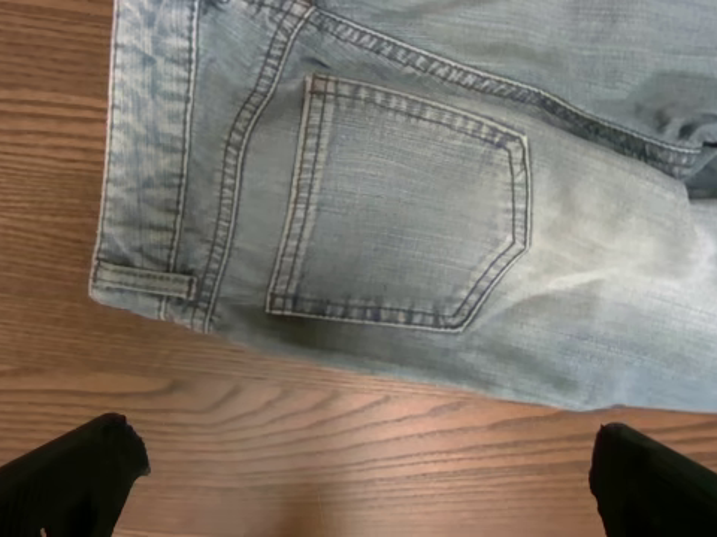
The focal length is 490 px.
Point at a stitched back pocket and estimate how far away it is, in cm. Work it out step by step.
Pixel: (404, 239)
Endpoints: (292, 193), (527, 236)
Span in the image = √((527 − 292)² + (236 − 193)²) = 239 px
True span ≈ 12.9 cm
Distance = focal length × true span ÷ span in the image = 490 × 12.9 ÷ 239 = 26.4 cm
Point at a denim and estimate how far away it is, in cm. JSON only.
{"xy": [433, 196], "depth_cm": 26.1}
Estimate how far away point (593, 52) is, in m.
0.253
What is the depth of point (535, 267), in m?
0.271
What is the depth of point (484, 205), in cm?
26.1
